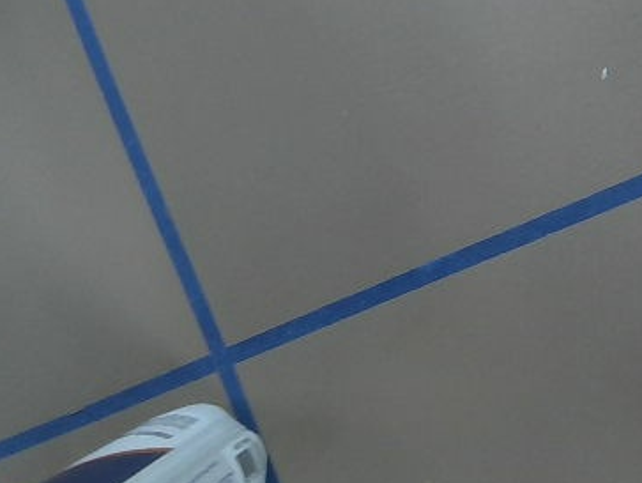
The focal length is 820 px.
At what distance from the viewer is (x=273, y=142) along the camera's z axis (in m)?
0.433

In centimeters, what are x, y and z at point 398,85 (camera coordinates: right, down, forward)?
(4.0, -8.0, 41.3)

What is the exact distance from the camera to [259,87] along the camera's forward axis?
1.425ft

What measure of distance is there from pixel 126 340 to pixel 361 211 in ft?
0.503

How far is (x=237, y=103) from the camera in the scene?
0.438 meters

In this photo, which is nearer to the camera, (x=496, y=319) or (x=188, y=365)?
(x=496, y=319)

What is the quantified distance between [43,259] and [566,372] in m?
0.295

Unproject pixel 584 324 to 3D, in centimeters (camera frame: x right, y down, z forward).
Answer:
(12.7, 4.0, 39.1)

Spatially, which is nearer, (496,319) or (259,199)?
(496,319)

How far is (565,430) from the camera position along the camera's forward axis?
1.299 feet

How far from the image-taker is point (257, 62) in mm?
434

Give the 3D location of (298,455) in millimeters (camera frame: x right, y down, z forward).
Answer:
(-12, 113, 436)

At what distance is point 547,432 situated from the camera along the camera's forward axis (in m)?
0.398

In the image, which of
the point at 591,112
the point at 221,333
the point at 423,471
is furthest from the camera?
the point at 221,333

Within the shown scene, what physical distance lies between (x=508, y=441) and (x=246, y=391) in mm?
139

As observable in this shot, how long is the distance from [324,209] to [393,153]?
0.047 meters

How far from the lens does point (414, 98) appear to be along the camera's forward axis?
0.410 metres

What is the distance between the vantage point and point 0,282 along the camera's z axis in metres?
0.485

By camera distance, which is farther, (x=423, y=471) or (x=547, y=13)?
(x=423, y=471)

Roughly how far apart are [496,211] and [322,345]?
0.373 feet

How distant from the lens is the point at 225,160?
17.37 inches

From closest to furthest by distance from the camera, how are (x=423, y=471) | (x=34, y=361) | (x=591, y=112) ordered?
1. (x=591, y=112)
2. (x=423, y=471)
3. (x=34, y=361)

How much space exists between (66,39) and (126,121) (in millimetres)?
61
